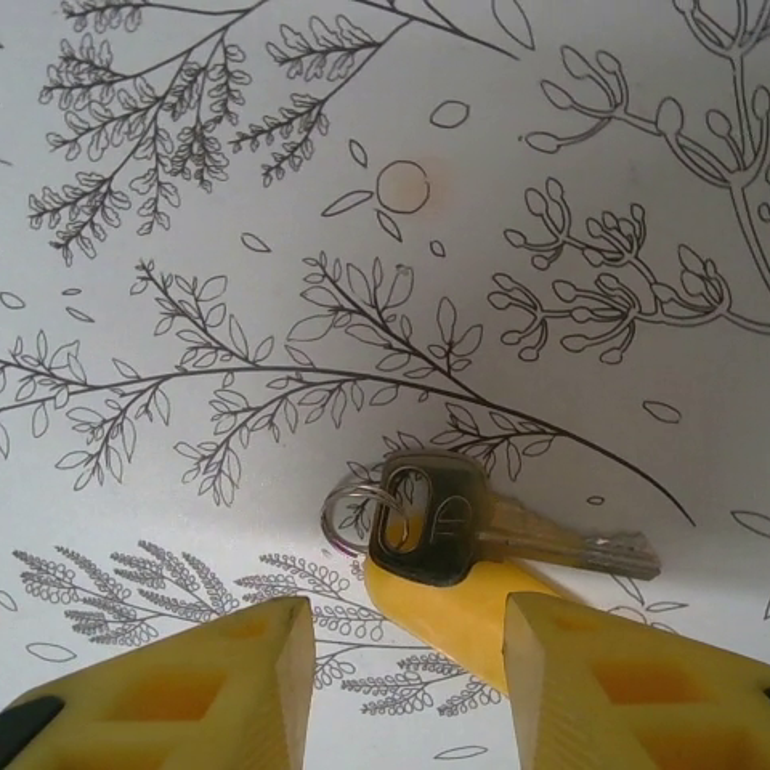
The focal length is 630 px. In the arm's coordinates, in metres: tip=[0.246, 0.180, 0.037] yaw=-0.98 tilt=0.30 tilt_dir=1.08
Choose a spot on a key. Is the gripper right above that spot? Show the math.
Key: pixel (469, 525)
Where the gripper would land: (423, 560)
Gap right in the picture ≈ 0.008 m
Gap up in the picture ≈ 0.007 m
Picture right, in the arm's axes = (cos(yaw), sin(yaw)) = (cos(-0.98), sin(-0.98)) = (0.557, -0.830)
Picture up, in the arm's axes = (-sin(yaw), cos(yaw)) = (0.830, 0.557)
Move = gap right × picture right + gap up × picture up = 0.008 × (0.557, -0.830) + 0.007 × (0.830, 0.557) = (0.010, -0.003) m
New position = tip + move = (0.246, 0.180) + (0.010, -0.003) = (0.256, 0.177) m
Distance to move = √(0.010² + (-0.003)²) = 0.010 m
Lined up (within 0.02 m)? 0.010 < 0.02, so yes
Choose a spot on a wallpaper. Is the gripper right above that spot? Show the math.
Wallpaper: pixel (223, 252)
Where the gripper would land: (423, 560)
Gap right in the picture ≈ -0.036 m
Gap up in the picture ≈ 0.056 m
Picture right, in the arm's axes = (cos(yaw), sin(yaw)) = (cos(-0.98), sin(-0.98)) = (0.557, -0.830)
Picture up, in the arm's axes = (-sin(yaw), cos(yaw)) = (0.830, 0.557)
Move = gap right × picture right + gap up × picture up = -0.036 × (0.557, -0.830) + 0.056 × (0.830, 0.557) = (0.026, 0.061) m
New position = tip + move = (0.246, 0.180) + (0.026, 0.061) = (0.272, 0.241) m
Distance to move = √(0.026² + 0.061²) = 0.066 m
Lined up (within 0.02 m)? 0.066 ≥ 0.02, so no
